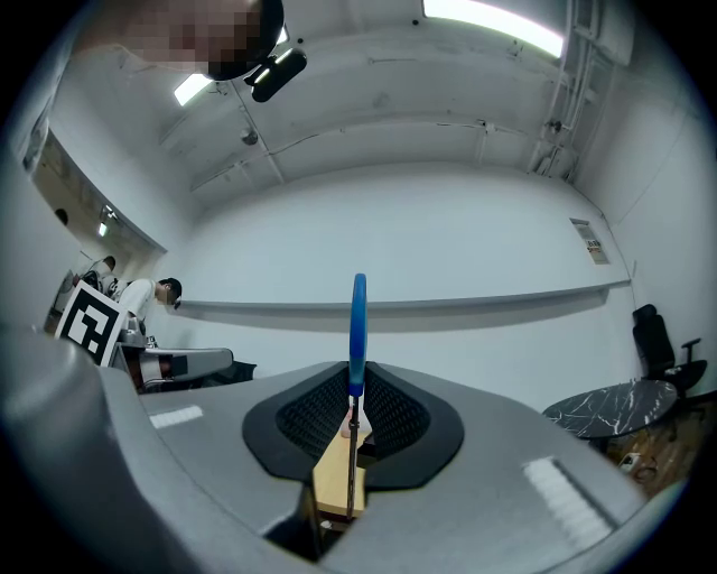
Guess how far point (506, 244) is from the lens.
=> 0.95 m
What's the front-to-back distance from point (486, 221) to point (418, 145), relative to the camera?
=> 0.35 m
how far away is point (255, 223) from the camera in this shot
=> 1.58 m
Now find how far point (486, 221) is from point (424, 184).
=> 0.65 m
